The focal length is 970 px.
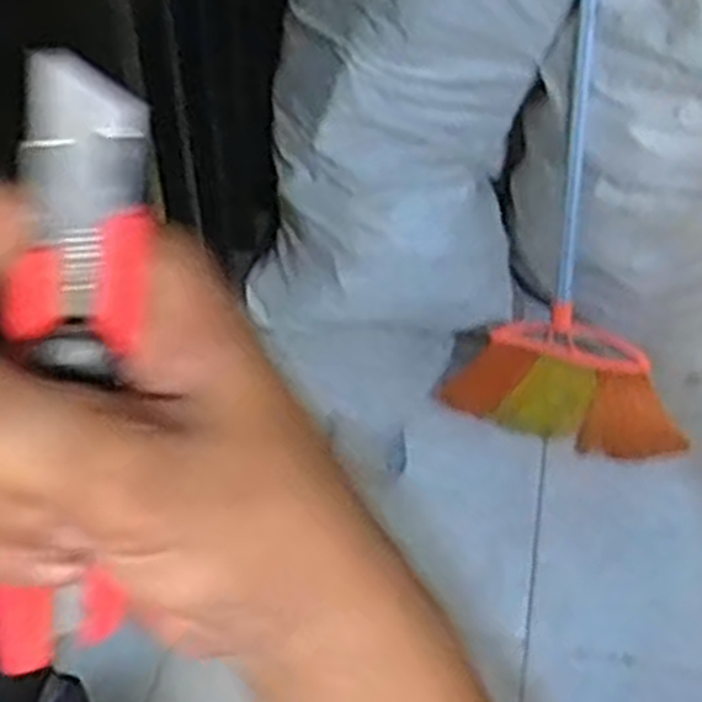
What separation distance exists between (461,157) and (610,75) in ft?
0.921

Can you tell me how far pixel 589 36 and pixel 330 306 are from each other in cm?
53.8

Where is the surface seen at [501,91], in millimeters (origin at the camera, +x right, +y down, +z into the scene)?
(204, -350, 1287)

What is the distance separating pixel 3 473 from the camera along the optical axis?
7.74 inches

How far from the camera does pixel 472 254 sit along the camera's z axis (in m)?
1.418

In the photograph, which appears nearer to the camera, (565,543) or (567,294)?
(565,543)

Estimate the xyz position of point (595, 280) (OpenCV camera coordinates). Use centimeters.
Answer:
(34.9, -10.1, 136.9)

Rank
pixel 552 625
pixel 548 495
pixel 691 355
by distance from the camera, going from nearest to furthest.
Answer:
pixel 552 625, pixel 548 495, pixel 691 355

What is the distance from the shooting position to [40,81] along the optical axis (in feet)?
0.640

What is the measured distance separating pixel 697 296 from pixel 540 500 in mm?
380

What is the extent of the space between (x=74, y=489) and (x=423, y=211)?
1.213 metres

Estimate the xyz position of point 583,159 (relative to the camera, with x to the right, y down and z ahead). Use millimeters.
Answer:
(301, -248, 1236)

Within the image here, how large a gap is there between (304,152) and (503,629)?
2.250 ft

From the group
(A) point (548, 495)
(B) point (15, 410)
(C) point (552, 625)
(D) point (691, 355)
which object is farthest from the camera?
(D) point (691, 355)

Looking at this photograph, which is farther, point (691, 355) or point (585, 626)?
point (691, 355)

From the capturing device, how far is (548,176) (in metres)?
1.305

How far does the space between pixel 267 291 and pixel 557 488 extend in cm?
51.8

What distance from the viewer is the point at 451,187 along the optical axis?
1.379 metres

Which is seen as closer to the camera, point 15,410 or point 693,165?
point 15,410

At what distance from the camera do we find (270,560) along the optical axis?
0.719 feet

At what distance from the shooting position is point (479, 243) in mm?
1419

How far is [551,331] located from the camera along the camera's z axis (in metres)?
1.332

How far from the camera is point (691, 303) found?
1373mm
